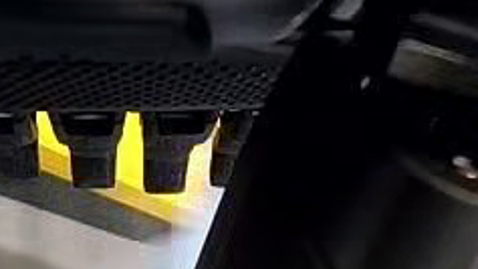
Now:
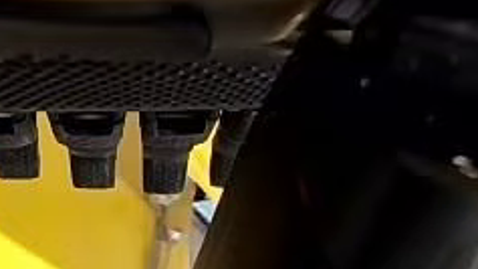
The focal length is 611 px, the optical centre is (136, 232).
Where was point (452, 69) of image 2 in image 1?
on the gripper
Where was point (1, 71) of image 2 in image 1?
on the gripper
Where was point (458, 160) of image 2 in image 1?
on the gripper
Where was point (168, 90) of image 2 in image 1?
on the gripper
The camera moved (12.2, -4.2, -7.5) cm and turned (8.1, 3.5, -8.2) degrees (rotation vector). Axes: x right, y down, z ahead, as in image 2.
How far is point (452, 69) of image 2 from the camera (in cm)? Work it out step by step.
Match in image 1: it moves with the camera, so can't triangulate
Depth by eye ~ 6.1 cm
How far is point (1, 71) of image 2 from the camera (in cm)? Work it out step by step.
Match in image 1: it moves with the camera, so can't triangulate
Depth by eye ~ 8.6 cm
